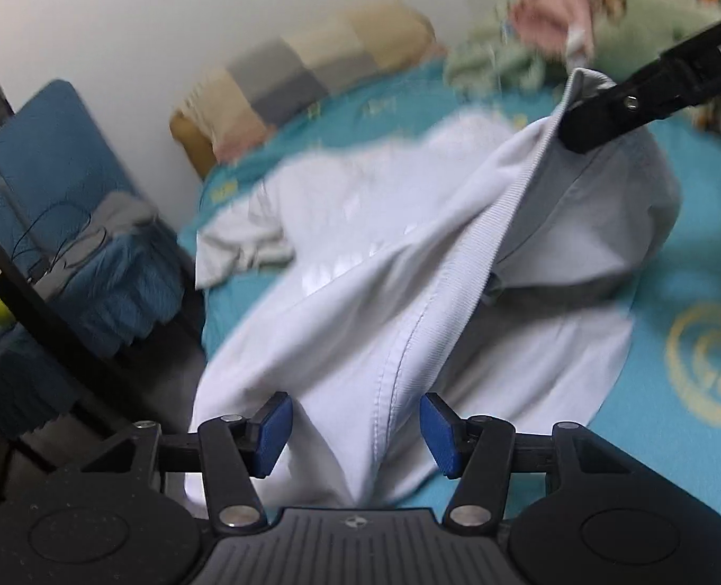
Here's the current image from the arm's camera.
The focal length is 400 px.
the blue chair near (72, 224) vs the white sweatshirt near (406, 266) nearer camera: the white sweatshirt
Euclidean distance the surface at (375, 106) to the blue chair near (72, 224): 969 millimeters
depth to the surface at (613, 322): 203 millimeters
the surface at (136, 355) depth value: 1176 millimeters
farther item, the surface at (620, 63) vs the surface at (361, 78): the surface at (361, 78)
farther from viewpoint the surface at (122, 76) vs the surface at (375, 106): the surface at (122, 76)
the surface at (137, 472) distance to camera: 68 millimeters
